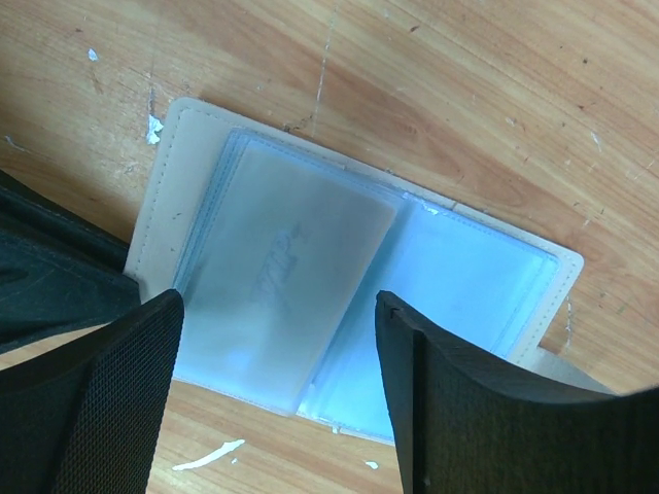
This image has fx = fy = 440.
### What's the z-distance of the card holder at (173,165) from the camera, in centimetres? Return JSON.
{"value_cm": 13.8}

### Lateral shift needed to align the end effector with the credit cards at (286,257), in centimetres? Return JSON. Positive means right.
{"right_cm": 0.3}

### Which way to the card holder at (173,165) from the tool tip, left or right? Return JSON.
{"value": "left"}

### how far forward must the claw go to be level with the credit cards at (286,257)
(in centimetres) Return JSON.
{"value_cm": 1.3}

